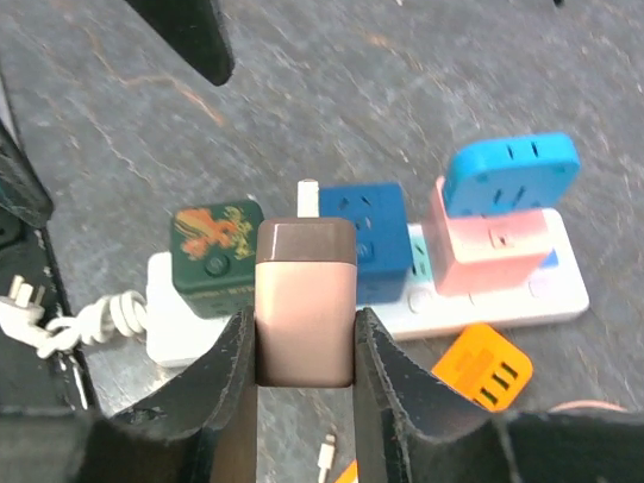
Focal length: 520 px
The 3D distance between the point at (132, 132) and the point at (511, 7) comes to 37.6 cm.
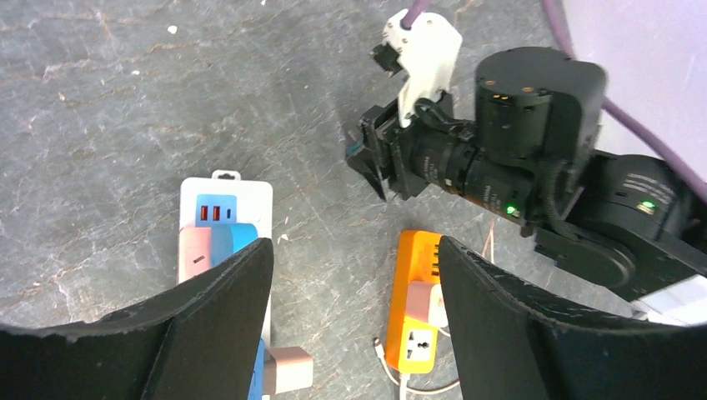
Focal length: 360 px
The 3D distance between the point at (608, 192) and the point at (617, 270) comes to 4.8 cm.
